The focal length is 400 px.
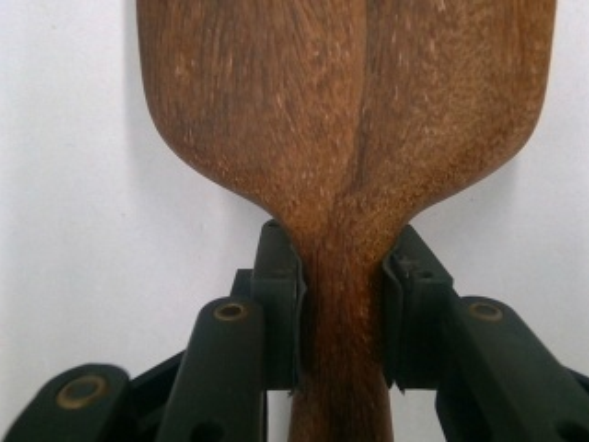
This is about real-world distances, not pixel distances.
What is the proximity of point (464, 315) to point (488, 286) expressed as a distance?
0.159 feet

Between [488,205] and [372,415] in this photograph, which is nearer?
[372,415]

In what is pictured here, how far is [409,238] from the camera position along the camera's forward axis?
85 millimetres

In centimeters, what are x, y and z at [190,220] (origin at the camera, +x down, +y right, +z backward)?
(0.0, -2.9, -11.1)

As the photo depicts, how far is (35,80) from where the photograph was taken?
0.111 m

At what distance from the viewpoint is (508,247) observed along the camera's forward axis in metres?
0.109

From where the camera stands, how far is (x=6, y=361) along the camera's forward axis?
11.3cm

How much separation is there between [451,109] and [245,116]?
37 millimetres

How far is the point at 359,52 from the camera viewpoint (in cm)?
7.0

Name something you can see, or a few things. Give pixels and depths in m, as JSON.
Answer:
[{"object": "handle", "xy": [339, 277], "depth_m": 0.077}]

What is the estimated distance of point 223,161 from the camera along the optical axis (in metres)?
0.074

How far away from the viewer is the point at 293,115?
0.073 m

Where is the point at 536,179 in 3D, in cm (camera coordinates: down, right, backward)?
(-1.1, 6.7, -10.9)

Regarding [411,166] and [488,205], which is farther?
[488,205]

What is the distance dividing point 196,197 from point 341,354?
0.059m

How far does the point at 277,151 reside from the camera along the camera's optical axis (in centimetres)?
7.4

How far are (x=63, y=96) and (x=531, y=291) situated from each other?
141mm
